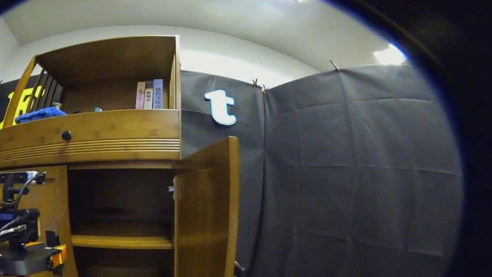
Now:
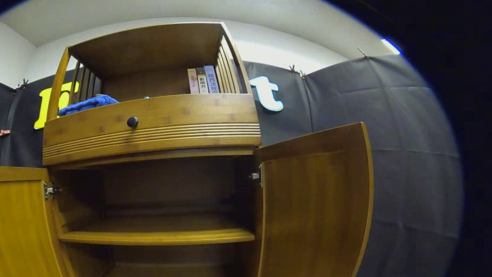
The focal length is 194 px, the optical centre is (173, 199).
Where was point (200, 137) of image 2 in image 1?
[122, 151]
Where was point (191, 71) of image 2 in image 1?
[140, 84]
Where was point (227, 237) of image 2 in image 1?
[145, 244]
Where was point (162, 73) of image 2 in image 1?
[119, 84]
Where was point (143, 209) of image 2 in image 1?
[85, 214]
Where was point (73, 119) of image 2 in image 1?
[22, 128]
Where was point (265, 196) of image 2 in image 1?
[176, 208]
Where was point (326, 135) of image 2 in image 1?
[207, 151]
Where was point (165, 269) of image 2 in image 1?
[104, 272]
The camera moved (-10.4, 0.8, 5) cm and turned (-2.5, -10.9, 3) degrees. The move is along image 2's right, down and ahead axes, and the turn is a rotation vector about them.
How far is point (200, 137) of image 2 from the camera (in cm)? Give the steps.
In image 1: (122, 151)
Lens distortion: too large to triangulate
Depth ≈ 40.9 cm
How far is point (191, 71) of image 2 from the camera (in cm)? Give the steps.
In image 1: (140, 84)
Lens distortion: too large to triangulate
Depth ≈ 60.5 cm
